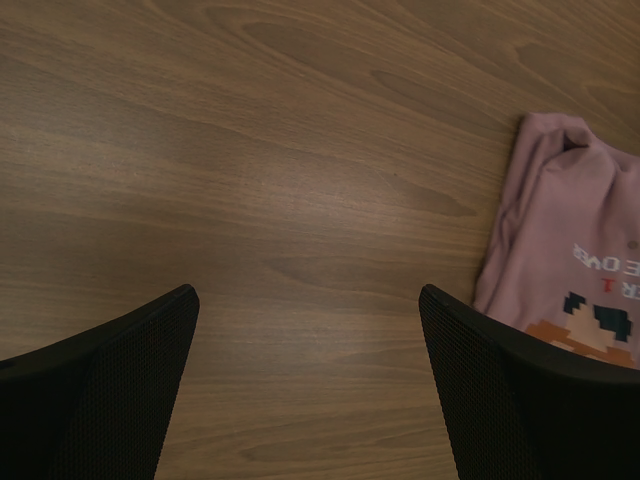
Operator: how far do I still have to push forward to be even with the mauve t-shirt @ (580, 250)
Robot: About 152 millimetres
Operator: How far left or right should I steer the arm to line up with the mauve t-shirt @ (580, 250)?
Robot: Right: 253 millimetres
